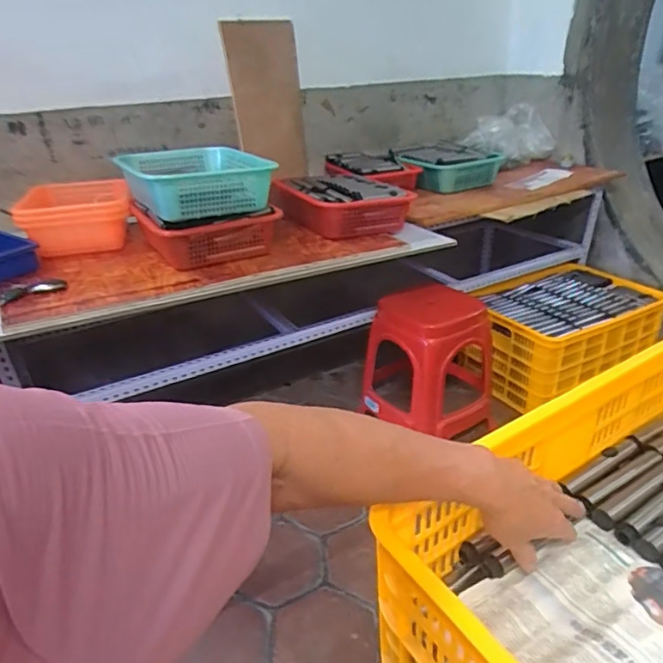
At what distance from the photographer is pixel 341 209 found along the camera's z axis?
4.328ft

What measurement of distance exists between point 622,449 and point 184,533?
626 mm

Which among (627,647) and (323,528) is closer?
(627,647)

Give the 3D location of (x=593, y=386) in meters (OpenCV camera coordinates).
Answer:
(0.309, 0.065, 0.637)

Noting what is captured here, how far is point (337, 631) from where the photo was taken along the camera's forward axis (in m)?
1.122

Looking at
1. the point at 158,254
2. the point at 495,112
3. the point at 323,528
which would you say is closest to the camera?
the point at 158,254

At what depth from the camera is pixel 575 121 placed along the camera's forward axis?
1971 mm

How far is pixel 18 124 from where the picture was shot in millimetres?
1413

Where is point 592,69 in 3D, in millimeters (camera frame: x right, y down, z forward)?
(923, -926, 1911)

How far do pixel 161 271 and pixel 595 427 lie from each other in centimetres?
91.4

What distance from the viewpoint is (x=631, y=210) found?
1998 mm

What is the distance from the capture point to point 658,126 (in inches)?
85.74

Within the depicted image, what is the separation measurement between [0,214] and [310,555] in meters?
1.216

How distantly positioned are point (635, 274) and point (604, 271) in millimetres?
114

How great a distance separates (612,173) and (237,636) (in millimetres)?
1833

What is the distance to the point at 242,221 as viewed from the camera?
1188 millimetres

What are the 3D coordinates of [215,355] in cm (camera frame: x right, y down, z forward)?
(-31.4, 6.4, 145.6)

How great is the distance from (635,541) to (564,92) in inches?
73.01

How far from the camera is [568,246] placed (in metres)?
2.117

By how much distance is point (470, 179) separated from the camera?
1772mm

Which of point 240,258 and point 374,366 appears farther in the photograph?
point 374,366

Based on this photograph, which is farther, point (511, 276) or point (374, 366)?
point (511, 276)

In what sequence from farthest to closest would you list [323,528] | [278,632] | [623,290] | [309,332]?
[623,290], [309,332], [323,528], [278,632]
